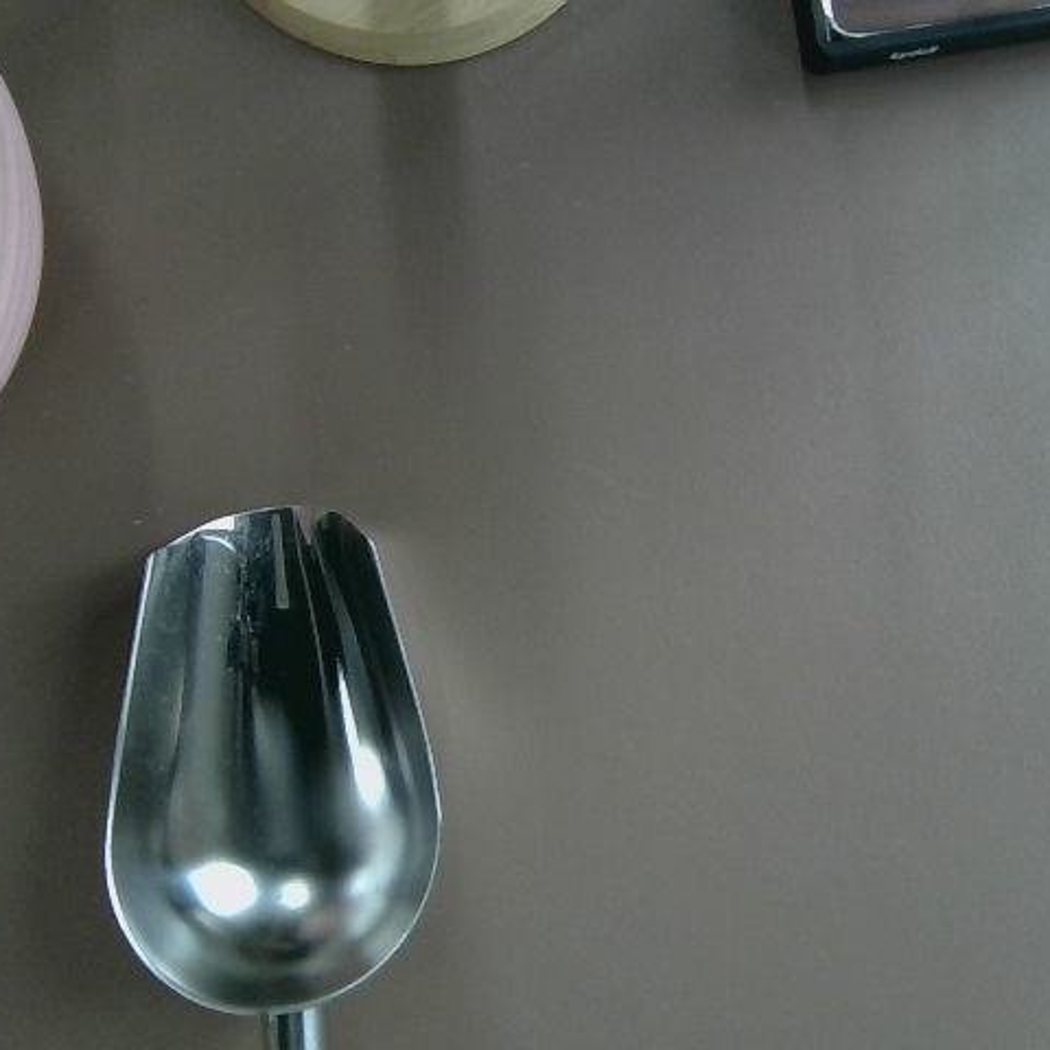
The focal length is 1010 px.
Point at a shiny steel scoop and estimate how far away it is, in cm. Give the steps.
Location: (276, 792)
Edge pixels: (116, 758), (436, 794)
Size in pixels = √((436 - 116)² + (794 - 758)²) = 322 px
True size ≈ 9.6 cm
Distance from the camera = focal length · true size / size in pixels = 1010 · 9.6 / 322 = 30.1 cm
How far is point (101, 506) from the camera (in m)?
0.329
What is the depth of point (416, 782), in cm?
31.5
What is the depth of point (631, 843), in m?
0.340
